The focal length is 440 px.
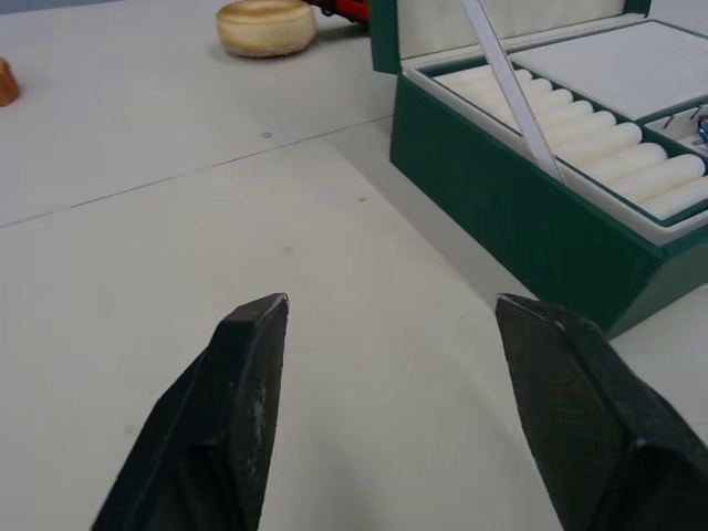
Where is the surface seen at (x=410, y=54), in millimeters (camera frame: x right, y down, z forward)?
(35, -131, 269)

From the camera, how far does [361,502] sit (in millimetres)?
142

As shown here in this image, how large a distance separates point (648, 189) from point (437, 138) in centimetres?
10.4

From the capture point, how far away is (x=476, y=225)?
0.764 ft

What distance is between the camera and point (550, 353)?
2.86 inches

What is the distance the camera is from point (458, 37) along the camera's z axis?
279 millimetres

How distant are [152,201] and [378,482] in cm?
20.3

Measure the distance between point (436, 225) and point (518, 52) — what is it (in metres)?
0.129

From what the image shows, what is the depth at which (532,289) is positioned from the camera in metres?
0.210

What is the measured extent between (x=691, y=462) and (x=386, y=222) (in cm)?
20.2

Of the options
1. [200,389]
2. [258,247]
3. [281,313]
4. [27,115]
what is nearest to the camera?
[200,389]

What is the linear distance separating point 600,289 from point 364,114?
0.725ft

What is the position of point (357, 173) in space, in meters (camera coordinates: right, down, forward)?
(0.002, -0.060, 0.280)

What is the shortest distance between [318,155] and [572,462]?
0.845 ft

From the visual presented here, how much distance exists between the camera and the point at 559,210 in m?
0.181

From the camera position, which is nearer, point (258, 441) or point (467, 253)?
point (258, 441)

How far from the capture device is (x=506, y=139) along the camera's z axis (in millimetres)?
198

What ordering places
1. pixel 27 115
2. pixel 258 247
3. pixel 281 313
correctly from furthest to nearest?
pixel 27 115
pixel 258 247
pixel 281 313

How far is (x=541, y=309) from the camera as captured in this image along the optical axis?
8.1 cm

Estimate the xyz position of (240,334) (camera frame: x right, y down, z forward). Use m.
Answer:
(-0.019, 0.011, 0.072)

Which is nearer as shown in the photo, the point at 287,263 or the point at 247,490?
the point at 247,490

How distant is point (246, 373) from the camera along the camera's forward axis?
0.065 meters

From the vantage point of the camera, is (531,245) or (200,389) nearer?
(200,389)
